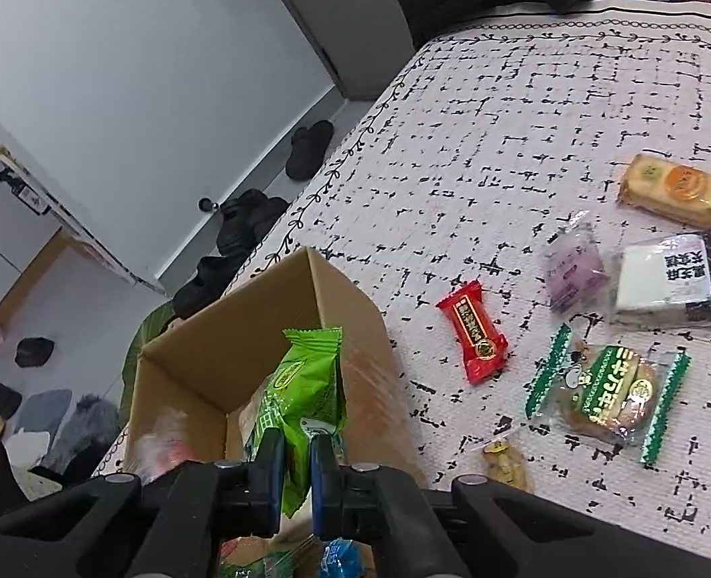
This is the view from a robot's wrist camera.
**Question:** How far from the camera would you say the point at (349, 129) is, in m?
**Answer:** about 1.579 m

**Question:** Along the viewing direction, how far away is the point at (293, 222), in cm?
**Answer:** about 48.7 cm

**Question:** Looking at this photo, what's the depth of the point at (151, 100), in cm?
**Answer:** about 123.5 cm

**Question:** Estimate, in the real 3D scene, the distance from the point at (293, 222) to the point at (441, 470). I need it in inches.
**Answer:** about 11.6 in

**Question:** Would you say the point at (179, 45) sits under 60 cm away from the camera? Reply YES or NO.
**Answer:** NO

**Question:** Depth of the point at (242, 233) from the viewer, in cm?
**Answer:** about 130.7 cm

